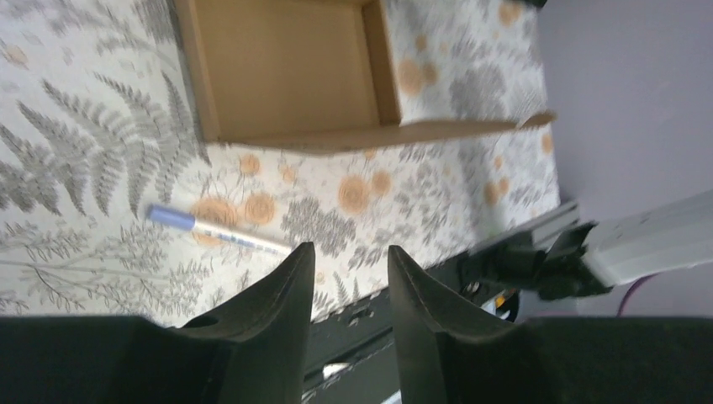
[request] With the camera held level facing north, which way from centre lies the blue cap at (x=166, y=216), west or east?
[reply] west
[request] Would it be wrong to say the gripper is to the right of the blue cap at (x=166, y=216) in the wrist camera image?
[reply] no
